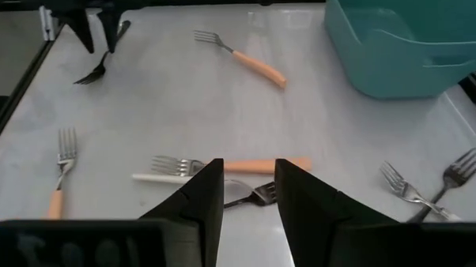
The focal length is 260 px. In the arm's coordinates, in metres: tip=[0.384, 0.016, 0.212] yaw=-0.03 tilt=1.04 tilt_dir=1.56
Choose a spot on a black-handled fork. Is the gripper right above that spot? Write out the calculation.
Black-handled fork: at (97, 73)
Spot straight below the gripper: (242, 266)
Gap right in the image ~ -0.238 m
Gap up in the image ~ 0.288 m
Image right, in the arm's axes = (cos(yaw), sin(yaw)) = (cos(-0.03), sin(-0.03)) = (1.000, -0.030)
Image up, in the arm's axes = (-sin(yaw), cos(yaw)) = (0.030, 1.000)
Move = gap right * image right + gap up * image up = -0.238 * (1.000, -0.030) + 0.288 * (0.030, 1.000) = (-0.229, 0.295) m
New position = tip + move = (0.384, 0.016) + (-0.229, 0.295) = (0.155, 0.311) m
Distance to move = sqrt((-0.229)**2 + 0.295**2) = 0.373 m
Lined up (within 0.02 m)? 0.373 >= 0.02, so no
